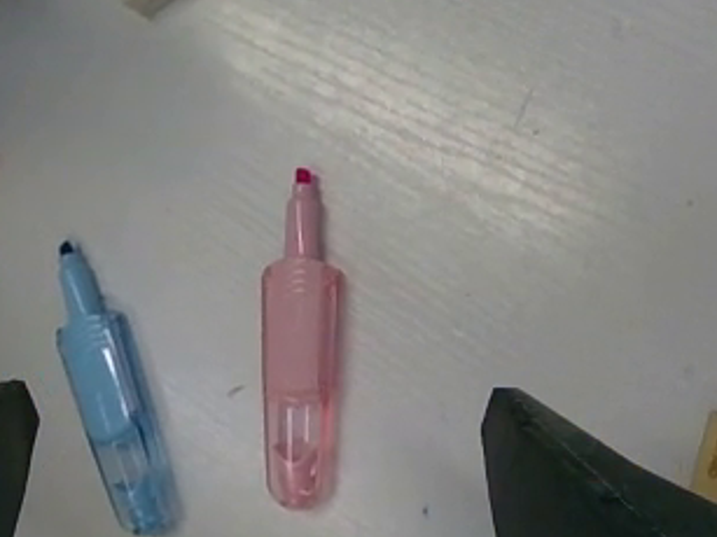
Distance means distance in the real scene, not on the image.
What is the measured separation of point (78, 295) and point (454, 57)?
0.162 m

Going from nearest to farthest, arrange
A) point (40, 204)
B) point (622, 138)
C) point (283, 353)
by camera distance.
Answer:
point (622, 138), point (283, 353), point (40, 204)

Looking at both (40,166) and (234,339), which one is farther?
(40,166)

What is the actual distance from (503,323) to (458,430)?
3.8 cm

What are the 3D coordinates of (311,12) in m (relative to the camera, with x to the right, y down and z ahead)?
(-0.017, -0.090, 0.324)

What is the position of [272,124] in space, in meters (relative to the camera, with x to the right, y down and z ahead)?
(-0.031, -0.051, 0.327)

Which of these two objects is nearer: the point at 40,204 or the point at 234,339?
the point at 234,339

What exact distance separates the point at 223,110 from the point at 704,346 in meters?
0.180

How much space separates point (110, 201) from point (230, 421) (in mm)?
96

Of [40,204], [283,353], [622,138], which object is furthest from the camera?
[40,204]

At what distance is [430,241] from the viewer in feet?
1.013

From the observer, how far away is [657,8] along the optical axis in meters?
0.291

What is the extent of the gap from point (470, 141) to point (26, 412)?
0.635 feet

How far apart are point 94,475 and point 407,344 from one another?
0.440ft

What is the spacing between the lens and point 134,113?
344 mm

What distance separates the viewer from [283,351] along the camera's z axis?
31.2 cm

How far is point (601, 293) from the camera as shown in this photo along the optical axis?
29.2 centimetres

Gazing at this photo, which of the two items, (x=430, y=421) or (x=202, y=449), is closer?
(x=430, y=421)

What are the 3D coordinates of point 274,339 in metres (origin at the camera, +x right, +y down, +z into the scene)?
(-0.029, 0.025, 0.314)

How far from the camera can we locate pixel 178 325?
33.5cm

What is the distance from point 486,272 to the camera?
0.993ft

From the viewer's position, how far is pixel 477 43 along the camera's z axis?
1.005 feet

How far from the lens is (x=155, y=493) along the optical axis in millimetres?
330
